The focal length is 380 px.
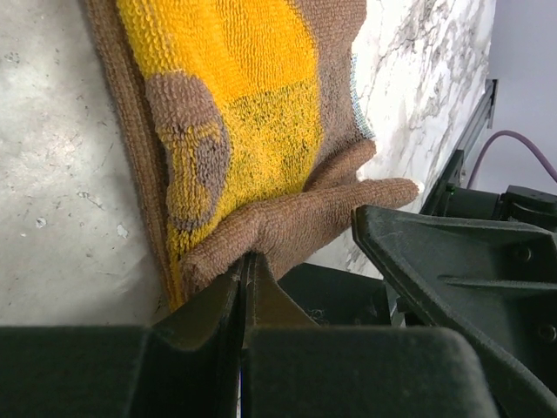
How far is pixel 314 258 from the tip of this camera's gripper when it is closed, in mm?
84

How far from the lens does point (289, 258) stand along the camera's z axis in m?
0.149

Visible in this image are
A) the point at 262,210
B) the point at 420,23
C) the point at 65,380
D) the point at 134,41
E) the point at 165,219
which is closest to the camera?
the point at 65,380

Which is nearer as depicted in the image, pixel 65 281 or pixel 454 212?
pixel 65 281

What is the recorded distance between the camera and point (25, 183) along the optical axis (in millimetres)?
86

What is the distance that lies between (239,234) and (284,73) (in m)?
0.062

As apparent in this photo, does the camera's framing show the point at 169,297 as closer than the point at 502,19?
Yes

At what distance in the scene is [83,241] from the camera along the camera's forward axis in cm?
10.1

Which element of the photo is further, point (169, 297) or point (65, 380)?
point (169, 297)

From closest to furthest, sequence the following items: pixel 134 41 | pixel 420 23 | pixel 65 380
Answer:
1. pixel 65 380
2. pixel 134 41
3. pixel 420 23

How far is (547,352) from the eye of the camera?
0.448ft

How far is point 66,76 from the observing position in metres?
0.089

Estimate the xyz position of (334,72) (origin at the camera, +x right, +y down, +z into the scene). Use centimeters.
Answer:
(2.5, -6.1, 17.0)

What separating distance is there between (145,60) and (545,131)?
29.27 inches

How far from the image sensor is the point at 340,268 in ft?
0.862

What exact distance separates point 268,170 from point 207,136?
4.2cm

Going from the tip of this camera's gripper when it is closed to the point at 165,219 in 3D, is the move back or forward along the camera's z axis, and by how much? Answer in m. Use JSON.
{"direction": "back", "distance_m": 0.034}

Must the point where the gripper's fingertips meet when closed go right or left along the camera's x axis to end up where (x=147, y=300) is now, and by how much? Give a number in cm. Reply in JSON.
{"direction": "left", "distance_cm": 3.1}

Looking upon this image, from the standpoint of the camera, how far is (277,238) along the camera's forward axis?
139 mm

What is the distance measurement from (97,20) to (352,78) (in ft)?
0.415

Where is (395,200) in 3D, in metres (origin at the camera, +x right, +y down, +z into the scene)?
(0.053, -0.004, 0.173)

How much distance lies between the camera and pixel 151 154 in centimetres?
10.6

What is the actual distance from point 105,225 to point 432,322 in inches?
4.28

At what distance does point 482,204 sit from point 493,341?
36.5cm

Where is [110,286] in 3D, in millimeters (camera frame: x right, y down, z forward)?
(-51, 23, 111)

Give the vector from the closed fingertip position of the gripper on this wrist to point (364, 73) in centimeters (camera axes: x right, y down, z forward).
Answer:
(6.4, -10.2, 8.1)

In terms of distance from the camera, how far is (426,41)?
0.317m
